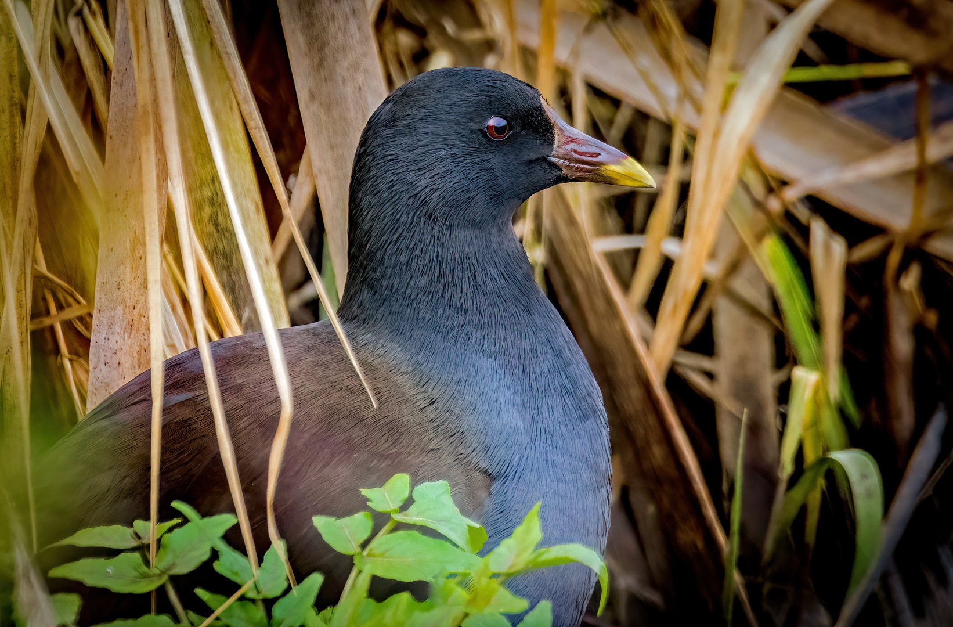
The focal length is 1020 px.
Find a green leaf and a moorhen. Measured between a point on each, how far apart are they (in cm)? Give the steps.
Green leaf: pixel (735, 528), depth: about 29.4 cm
Moorhen: pixel (411, 349), depth: about 25.7 cm
Offset across the image: about 10.5 cm
Depth offset = 29.4 - 25.7 = 3.7 cm
Distance = sqrt(offset across the image^2 + depth offset^2) = sqrt(10.5^2 + 3.7^2) = 11.1 cm
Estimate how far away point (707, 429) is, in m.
0.372
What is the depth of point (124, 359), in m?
0.270
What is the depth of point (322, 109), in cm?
29.1
